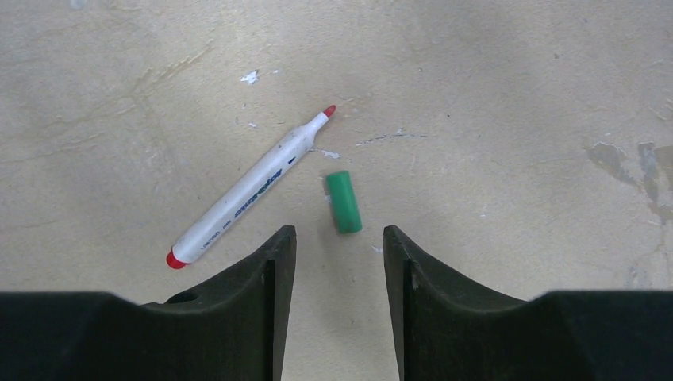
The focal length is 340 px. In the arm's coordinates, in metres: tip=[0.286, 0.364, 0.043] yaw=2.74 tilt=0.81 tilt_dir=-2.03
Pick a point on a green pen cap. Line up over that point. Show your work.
Green pen cap: pixel (344, 202)
Going straight down, the gripper lands at: (336, 221)
Error right in the picture ~ 0.003 m
Error up in the picture ~ 0.010 m
Picture right, in the arm's axes = (cos(yaw), sin(yaw)) = (cos(2.74), sin(2.74)) = (-0.920, 0.391)
Picture up, in the arm's axes = (-sin(yaw), cos(yaw)) = (-0.391, -0.920)
Move = error right * picture right + error up * picture up = 0.003 * (-0.920, 0.391) + 0.010 * (-0.391, -0.920) = (-0.007, -0.008) m
New position = tip + move = (0.286, 0.364) + (-0.007, -0.008) = (0.279, 0.356) m
Distance to move = sqrt((-0.007)**2 + (-0.008)**2) = 0.011 m
Lined up already (within 0.02 m)? 0.011 < 0.02, so yes
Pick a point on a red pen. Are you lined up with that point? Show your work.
Red pen: pixel (248, 191)
Going straight down, the gripper lands at: (336, 221)
Error right in the picture ~ -0.043 m
Error up in the picture ~ 0.017 m
Picture right, in the arm's axes = (cos(yaw), sin(yaw)) = (cos(2.74), sin(2.74)) = (-0.920, 0.391)
Picture up, in the arm's axes = (-sin(yaw), cos(yaw)) = (-0.391, -0.920)
Move = error right * picture right + error up * picture up = -0.043 * (-0.920, 0.391) + 0.017 * (-0.391, -0.920) = (0.033, -0.032) m
New position = tip + move = (0.286, 0.364) + (0.033, -0.032) = (0.319, 0.332) m
Distance to move = sqrt(0.033**2 + (-0.032)**2) = 0.046 m
Lined up (within 0.02 m)? 0.046 >= 0.02, so no
